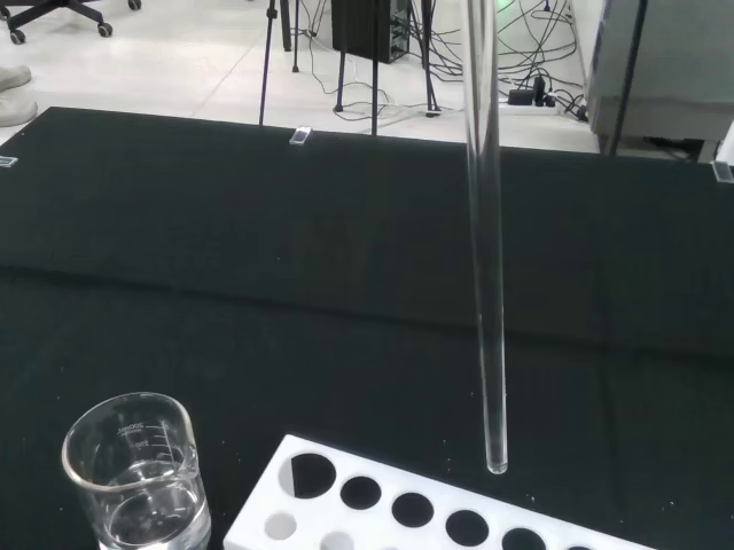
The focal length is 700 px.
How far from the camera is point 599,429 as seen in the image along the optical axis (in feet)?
1.687

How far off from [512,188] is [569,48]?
2471mm

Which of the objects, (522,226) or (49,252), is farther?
(522,226)

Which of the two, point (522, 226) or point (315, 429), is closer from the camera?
point (315, 429)

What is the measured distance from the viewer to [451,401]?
532mm

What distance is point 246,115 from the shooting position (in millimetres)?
2472

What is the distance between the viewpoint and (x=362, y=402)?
53.0 centimetres

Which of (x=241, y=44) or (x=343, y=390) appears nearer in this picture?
(x=343, y=390)

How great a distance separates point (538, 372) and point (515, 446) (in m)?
0.078

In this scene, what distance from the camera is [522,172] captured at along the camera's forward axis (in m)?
0.807

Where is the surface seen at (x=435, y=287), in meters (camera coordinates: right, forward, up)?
(0.059, 0.640, -0.010)

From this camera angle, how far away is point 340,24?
2733mm

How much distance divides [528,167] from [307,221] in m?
0.273

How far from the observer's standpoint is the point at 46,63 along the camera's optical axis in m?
2.790

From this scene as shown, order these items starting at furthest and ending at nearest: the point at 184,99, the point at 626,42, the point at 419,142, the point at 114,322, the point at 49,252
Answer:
the point at 184,99 → the point at 626,42 → the point at 419,142 → the point at 49,252 → the point at 114,322

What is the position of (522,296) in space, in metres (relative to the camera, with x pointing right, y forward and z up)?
(0.137, 0.632, -0.018)

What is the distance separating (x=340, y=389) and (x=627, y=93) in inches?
71.50

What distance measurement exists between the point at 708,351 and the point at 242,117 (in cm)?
210.4

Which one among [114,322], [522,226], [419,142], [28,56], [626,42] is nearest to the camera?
[114,322]

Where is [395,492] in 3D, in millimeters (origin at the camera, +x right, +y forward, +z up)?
(13, 374, -115)

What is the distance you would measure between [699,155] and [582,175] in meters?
1.651

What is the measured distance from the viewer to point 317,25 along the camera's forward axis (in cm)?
292.7

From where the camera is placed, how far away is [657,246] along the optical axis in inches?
27.36
